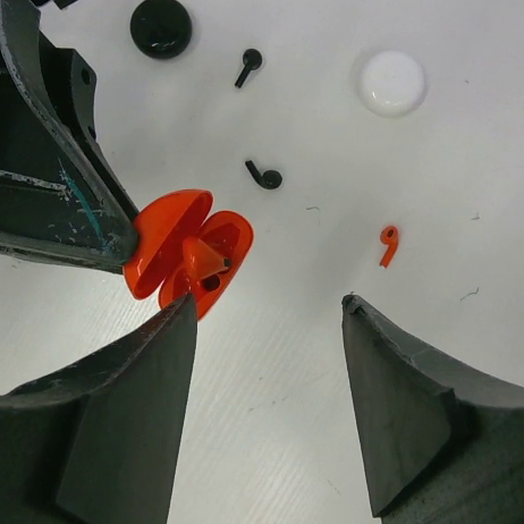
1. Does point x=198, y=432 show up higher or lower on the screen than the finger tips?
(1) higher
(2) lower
2
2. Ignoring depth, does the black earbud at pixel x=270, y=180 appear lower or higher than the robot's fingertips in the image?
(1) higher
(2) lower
1
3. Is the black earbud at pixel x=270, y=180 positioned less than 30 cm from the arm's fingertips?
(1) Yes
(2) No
1
